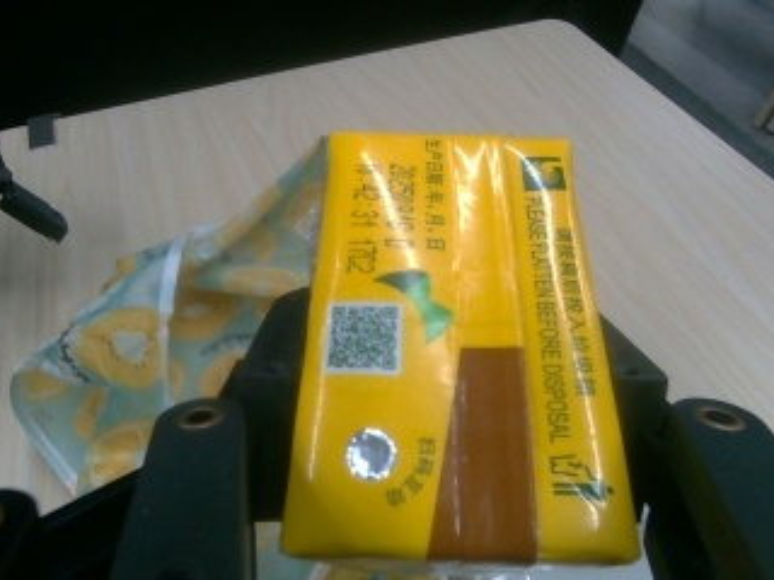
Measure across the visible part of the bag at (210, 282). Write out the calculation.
Real size ≈ 21.0 cm
Endpoints: (41, 452), (311, 182)
Apparent size = sqrt((311 - 41)^2 + (452 - 182)^2) = 382 px
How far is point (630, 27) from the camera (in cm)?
121.5
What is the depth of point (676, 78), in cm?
172.7
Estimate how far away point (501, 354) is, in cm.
7.4
